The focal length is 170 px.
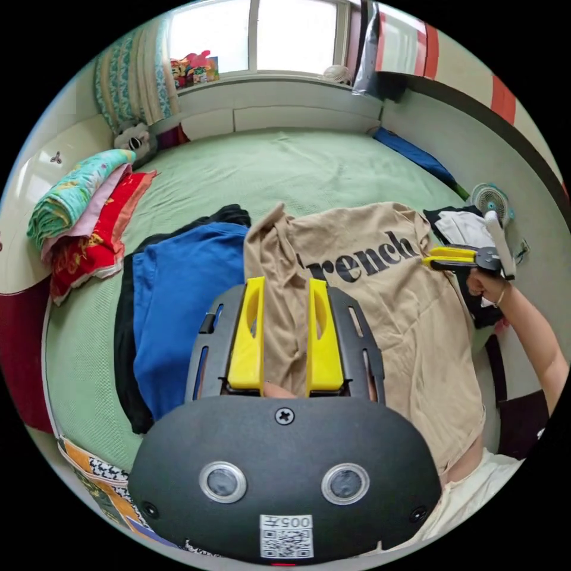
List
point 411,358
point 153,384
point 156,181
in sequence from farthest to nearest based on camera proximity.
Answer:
point 156,181 > point 411,358 > point 153,384

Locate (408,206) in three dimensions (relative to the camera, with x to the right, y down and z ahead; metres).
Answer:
(0.416, -0.280, 0.435)

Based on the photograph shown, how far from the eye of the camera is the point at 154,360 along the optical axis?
15.9 centimetres

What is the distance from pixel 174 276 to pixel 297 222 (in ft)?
0.754

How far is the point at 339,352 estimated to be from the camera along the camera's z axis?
73 millimetres

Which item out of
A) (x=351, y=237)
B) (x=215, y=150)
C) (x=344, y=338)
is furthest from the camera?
(x=215, y=150)

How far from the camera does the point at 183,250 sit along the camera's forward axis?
235mm

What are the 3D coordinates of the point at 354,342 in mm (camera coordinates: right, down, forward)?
(34, 27, 77)

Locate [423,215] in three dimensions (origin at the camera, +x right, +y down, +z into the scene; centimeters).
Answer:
(43.1, -23.2, 39.0)

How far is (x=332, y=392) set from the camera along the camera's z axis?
0.202 feet

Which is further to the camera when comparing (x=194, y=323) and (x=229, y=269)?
(x=229, y=269)

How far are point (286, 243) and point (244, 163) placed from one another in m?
0.519

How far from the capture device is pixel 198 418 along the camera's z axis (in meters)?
0.042

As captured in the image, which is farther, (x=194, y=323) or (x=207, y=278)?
(x=207, y=278)

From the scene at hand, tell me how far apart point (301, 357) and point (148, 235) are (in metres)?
0.494

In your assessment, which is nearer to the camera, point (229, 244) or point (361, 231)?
point (229, 244)

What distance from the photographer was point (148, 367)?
0.154 metres

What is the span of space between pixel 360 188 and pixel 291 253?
0.401 metres

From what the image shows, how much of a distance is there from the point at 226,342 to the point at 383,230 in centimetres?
43.5

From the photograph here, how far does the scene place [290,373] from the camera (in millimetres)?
203

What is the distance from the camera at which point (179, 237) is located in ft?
0.796

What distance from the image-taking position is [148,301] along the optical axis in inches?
7.50
